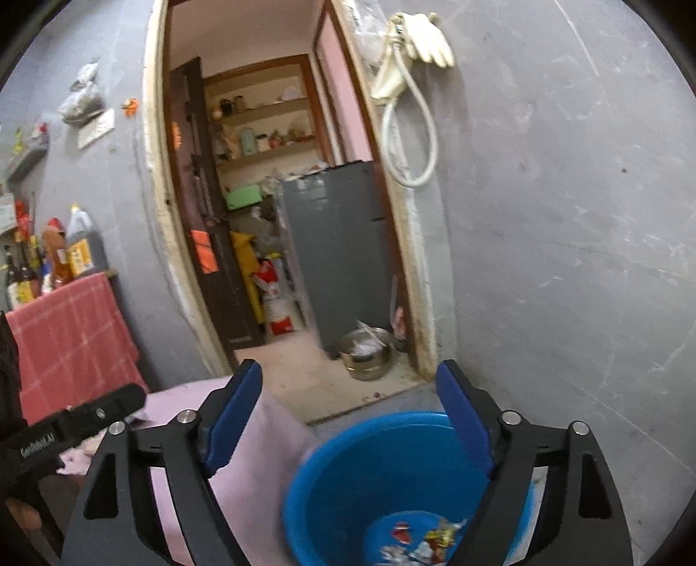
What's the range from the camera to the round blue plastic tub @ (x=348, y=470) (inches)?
about 12.2 inches
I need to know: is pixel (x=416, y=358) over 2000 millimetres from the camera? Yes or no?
no
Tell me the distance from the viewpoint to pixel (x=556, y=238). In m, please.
about 0.402 metres
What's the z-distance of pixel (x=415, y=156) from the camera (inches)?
about 28.7 inches
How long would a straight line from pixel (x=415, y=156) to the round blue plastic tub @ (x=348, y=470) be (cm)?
about 80.9 centimetres
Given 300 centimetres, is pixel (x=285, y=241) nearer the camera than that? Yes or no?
yes
